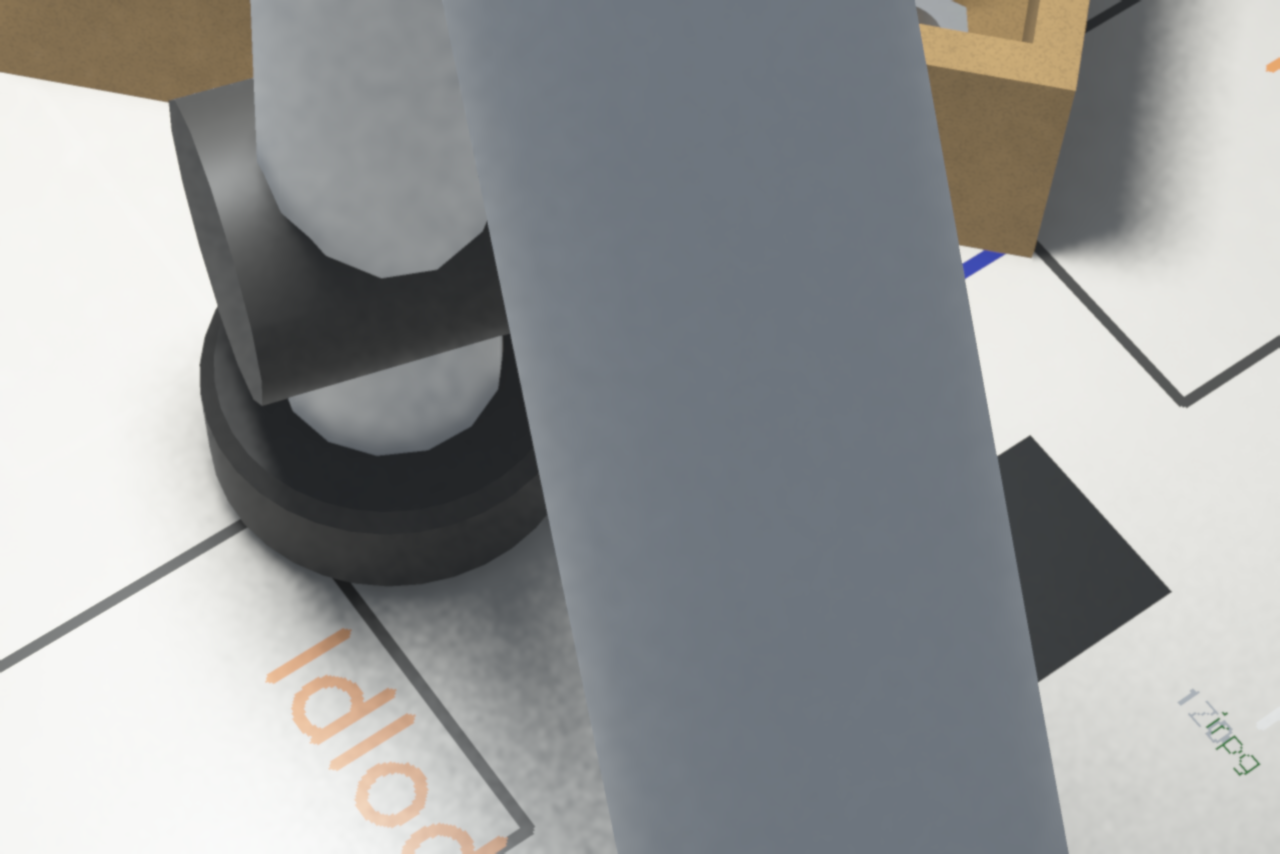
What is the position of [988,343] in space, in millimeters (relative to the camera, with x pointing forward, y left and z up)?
(804, -93, 22)

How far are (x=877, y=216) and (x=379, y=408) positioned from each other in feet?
1.261

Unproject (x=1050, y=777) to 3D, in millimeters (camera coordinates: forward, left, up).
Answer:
(373, -51, -43)

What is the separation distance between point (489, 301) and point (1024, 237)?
191 mm

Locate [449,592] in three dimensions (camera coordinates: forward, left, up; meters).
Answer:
(0.761, 0.048, -0.042)

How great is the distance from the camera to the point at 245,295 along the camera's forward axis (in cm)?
65.7

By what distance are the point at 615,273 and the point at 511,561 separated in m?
0.425

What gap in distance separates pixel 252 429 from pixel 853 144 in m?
0.416

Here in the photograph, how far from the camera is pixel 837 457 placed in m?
0.347

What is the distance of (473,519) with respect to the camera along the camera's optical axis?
2.421 feet

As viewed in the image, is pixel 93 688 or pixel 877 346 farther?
pixel 93 688

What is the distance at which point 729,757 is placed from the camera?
13.92 inches

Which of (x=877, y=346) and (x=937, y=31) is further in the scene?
(x=937, y=31)

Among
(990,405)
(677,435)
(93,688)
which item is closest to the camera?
(677,435)

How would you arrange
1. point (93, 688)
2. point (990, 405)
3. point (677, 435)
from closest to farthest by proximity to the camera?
1. point (677, 435)
2. point (93, 688)
3. point (990, 405)

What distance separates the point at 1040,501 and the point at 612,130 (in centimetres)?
45.5

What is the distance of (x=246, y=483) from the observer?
741 mm

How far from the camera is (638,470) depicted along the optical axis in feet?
1.150

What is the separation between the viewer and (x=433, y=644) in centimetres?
75.3

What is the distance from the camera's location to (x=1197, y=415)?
0.795 m

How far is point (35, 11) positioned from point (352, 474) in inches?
6.71

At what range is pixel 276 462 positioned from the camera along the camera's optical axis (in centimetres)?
73.8

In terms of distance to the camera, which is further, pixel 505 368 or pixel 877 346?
pixel 505 368
